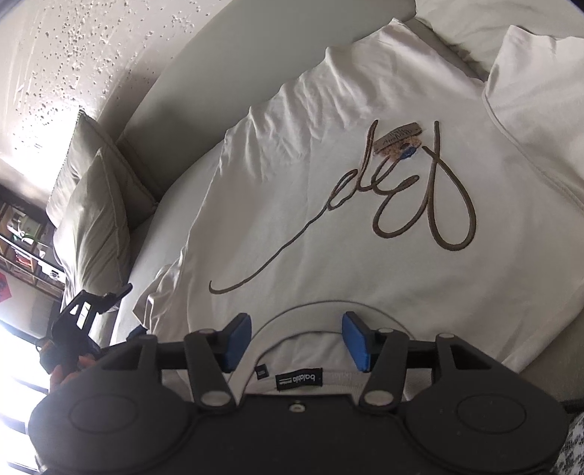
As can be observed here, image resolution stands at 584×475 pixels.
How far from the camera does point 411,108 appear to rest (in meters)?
0.240

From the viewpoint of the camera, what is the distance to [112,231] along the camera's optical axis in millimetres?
651

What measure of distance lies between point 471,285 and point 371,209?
0.095 metres

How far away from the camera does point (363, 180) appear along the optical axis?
0.224 meters

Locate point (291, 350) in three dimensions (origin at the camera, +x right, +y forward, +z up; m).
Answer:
(-0.001, 0.172, -0.074)

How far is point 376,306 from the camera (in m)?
0.150

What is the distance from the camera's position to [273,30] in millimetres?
454

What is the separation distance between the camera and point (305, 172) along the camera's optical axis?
0.980 feet

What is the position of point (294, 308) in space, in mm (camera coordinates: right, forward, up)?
(1, 192, -50)

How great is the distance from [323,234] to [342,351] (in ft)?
0.315

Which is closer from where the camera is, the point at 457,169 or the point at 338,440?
the point at 338,440

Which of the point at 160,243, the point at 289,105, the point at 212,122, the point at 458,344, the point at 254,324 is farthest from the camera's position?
the point at 212,122

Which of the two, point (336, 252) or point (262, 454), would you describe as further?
point (336, 252)

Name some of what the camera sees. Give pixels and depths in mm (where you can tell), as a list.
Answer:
- textured wall [69,51]
- pale cushion [174,88]: 596 mm
- white shirt [330,227]: 216 mm

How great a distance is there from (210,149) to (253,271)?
523 mm

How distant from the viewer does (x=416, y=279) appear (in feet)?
0.469

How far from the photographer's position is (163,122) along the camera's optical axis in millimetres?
665

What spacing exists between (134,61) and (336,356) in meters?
0.922
